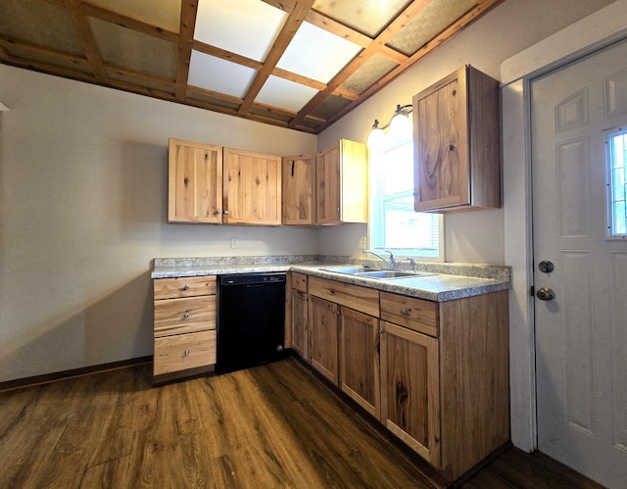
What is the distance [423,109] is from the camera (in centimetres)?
169

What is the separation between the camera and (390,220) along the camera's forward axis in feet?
8.23

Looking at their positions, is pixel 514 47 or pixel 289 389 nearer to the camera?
pixel 514 47

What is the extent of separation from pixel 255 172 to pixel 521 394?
275 cm

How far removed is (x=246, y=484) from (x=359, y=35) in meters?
2.74

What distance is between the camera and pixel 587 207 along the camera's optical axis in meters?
1.30

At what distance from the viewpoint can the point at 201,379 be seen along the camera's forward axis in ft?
7.46

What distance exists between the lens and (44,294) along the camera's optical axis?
2293 millimetres

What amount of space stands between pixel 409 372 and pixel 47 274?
2.96 meters

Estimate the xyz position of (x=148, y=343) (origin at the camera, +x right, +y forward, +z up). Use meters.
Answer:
(-1.63, 2.65, -0.98)

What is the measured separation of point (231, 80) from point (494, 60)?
81.1 inches

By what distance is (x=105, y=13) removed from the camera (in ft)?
5.62

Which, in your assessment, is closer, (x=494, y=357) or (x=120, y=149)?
(x=494, y=357)

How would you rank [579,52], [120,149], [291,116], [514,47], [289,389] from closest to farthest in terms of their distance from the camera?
1. [579,52]
2. [514,47]
3. [289,389]
4. [120,149]
5. [291,116]

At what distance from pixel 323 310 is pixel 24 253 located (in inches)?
100

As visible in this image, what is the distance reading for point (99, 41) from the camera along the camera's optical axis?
2004 millimetres

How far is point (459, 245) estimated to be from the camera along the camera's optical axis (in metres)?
1.83

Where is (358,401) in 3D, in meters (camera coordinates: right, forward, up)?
(0.29, 1.74, -1.02)

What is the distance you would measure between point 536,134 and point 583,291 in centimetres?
86

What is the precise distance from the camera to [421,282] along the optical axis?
1.54 meters

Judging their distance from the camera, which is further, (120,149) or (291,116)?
(291,116)

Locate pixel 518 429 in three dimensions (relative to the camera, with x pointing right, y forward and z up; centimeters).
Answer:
(114, 148, -102)

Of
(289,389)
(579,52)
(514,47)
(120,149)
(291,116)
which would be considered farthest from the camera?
(291,116)
